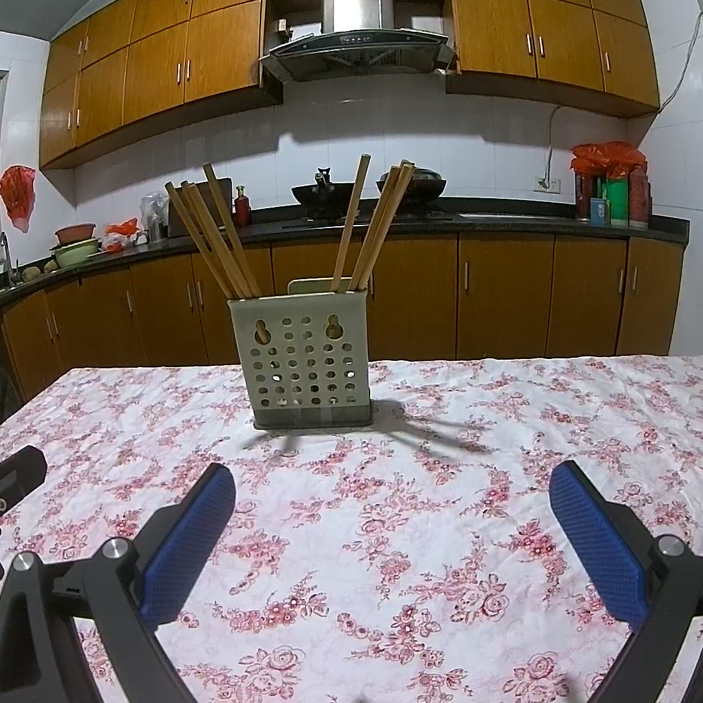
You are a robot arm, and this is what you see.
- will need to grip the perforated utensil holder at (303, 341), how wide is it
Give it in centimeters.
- The perforated utensil holder at (303, 341) has a width of 12.9 cm.
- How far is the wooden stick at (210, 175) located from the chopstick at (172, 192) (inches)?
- The wooden stick at (210, 175) and the chopstick at (172, 192) sit about 1.7 in from each other.
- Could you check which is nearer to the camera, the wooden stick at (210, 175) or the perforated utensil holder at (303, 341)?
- The wooden stick at (210, 175) and the perforated utensil holder at (303, 341) differ in depth, and the closer of them is the wooden stick.
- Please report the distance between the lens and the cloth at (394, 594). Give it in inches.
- Along the camera's viewing axis, the cloth at (394, 594) is 8.4 in out.
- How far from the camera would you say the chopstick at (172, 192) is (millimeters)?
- Relative to the camera, the chopstick at (172, 192) sits at a depth of 277 mm.
